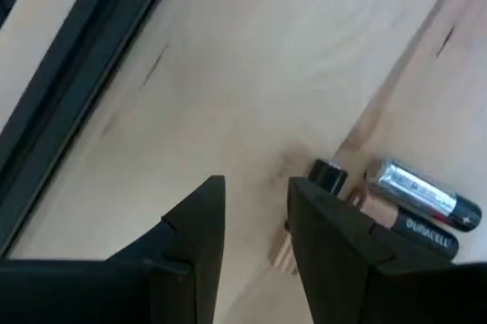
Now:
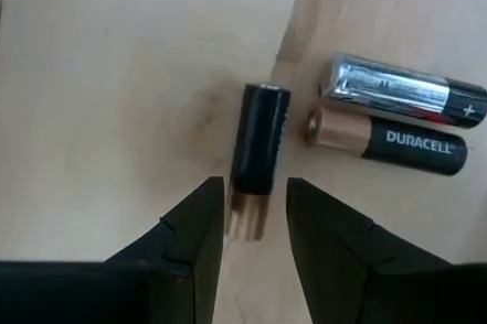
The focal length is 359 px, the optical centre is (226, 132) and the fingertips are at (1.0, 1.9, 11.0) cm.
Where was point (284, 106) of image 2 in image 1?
[341, 181]
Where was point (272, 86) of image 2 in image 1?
[336, 166]
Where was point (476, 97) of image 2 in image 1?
[473, 212]
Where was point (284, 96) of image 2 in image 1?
[343, 175]
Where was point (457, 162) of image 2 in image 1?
[450, 254]
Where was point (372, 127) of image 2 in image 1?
[398, 213]
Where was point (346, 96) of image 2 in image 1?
[384, 186]
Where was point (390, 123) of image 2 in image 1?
[410, 214]
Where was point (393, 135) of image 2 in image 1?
[411, 223]
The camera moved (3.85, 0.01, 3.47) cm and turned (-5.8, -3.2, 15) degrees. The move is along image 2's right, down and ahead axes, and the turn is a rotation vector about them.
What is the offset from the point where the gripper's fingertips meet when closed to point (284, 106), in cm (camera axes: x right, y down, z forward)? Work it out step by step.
Same point in image 1: (341, 181)
Lens distortion: small
Corrected for the turn = (341, 181) rotated by (5.8, 3.2, -15) degrees = (367, 111)
Disparity in x = 367 - 284 = 83 px
Pixels from centre = 367 - 226 = 141 px
Depth = (focal length * move right - pixels from centre * move ahead) / disparity = (359 * 3.85 - 141 * 3.47) / 83 = (1382.15 - 489.27) / 83 = 892.88 / 83 = 10.8 cm
Right of the camera = (x - centre x) * depth / focal length = (284 - 226) * 10.8 / 359 = 1.7 cm
Down from the camera = (y - centre y) * depth / focal length = (106 - 132) * 10.8 / 359 = -0.8 cm
Offset = (right, down, depth) - fingertips = (1.7, -0.8, 10.8) - (1.0, 1.9, 11.0) = (0.7, -2.7, -0.2) cm
Would closing now pinch that exact spot? no
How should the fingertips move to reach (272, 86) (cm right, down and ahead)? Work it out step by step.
Same point in image 1: (336, 166)
Lens distortion: small
Corrected for the turn = (336, 166) rotated by (5.8, 3.2, -15) degrees = (359, 97)
Disparity in x = 359 - 272 = 87 px
Pixels from centre = 359 - 226 = 133 px
Depth = (focal length * move right - pixels from centre * move ahead) / disparity = (359 * 3.85 - 133 * 3.47) / 87 = (1382.15 - 461.51) / 87 = 920.64 / 87 = 10.6 cm
Right of the camera = (x - centre x) * depth / focal length = (272 - 226) * 10.6 / 359 = 1.4 cm
Down from the camera = (y - centre y) * depth / focal length = (86 - 132) * 10.6 / 359 = -1.4 cm
Offset = (right, down, depth) - fingertips = (1.4, -1.4, 10.6) - (1.0, 1.9, 11.0) = (0.4, -3.3, -0.4) cm
Would closing now pinch that exact spot? no
